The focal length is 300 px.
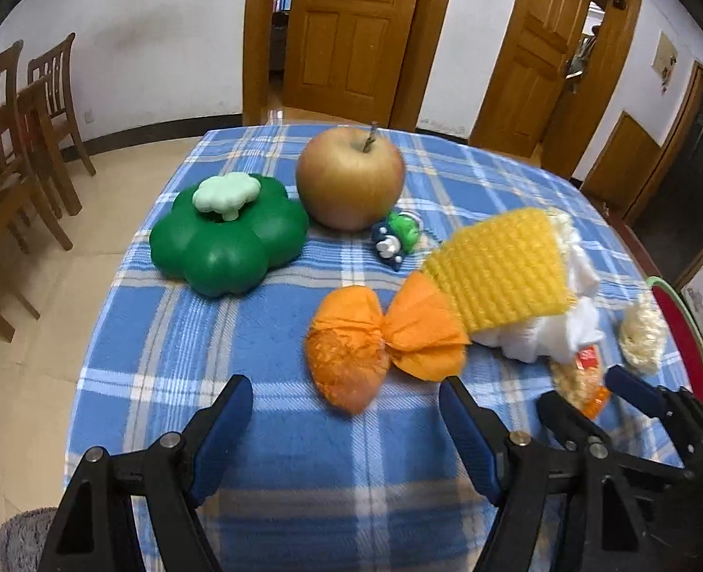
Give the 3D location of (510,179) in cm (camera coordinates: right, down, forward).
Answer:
(19.0, -13.0, 30.4)

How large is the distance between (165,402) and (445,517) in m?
0.132

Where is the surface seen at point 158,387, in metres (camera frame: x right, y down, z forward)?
(-0.089, 0.045, 0.110)

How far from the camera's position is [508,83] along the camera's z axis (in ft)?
4.718

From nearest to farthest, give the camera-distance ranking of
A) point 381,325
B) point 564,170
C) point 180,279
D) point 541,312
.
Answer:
1. point 541,312
2. point 381,325
3. point 180,279
4. point 564,170

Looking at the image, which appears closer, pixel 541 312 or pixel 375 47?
pixel 541 312

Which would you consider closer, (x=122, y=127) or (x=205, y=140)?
(x=205, y=140)

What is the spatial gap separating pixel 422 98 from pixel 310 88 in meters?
0.770

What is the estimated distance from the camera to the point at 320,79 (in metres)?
1.584

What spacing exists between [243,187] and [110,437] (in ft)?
0.470

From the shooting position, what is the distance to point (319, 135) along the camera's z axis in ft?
0.527

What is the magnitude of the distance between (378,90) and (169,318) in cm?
187.2

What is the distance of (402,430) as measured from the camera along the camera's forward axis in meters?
0.116

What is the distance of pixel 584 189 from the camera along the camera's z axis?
5.856ft

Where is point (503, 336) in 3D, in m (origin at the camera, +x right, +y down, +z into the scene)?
(0.076, 0.024, 0.132)

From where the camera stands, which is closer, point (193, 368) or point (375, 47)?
point (193, 368)

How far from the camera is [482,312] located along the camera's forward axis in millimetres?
116

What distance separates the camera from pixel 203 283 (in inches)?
5.25

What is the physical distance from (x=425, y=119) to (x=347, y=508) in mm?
1786

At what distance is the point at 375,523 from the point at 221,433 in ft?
0.229

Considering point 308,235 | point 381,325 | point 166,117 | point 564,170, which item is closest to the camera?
point 381,325

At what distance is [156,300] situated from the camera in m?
0.138

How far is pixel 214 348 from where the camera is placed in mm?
127
